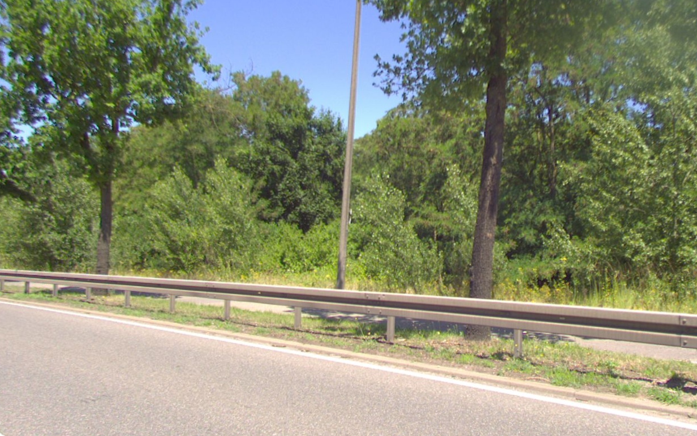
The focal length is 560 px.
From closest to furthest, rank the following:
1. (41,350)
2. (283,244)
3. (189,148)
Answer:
(41,350)
(283,244)
(189,148)

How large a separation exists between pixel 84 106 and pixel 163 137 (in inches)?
648

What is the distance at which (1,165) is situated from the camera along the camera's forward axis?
24031 mm

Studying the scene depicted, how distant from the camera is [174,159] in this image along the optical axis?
32983mm

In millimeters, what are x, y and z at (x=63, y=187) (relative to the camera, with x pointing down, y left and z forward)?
(-1519, 14814, 30760)

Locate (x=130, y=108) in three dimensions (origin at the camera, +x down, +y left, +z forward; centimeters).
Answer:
(-286, 583, 1580)

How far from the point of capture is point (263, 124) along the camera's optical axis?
33.4m

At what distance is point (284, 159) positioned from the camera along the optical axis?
32.5 m

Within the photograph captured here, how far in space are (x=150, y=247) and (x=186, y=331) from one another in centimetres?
2441

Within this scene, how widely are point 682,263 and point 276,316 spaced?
10117 mm

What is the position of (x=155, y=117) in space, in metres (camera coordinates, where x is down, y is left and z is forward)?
(-2.73, 5.39, 16.40)

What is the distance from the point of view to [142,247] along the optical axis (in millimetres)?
31980

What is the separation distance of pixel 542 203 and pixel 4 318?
53.3ft

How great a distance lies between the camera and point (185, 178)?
1124 inches

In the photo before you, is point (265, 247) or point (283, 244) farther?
point (283, 244)

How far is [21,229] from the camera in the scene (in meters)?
32.7

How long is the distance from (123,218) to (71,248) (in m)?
5.12

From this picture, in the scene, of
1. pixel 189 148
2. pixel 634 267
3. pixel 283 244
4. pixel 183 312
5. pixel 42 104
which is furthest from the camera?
pixel 189 148

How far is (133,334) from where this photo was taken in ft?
31.4

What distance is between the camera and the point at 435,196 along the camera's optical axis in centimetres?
3001

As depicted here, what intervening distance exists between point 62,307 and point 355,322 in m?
7.66

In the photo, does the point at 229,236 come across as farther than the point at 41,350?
Yes

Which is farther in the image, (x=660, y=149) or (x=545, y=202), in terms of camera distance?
(x=545, y=202)
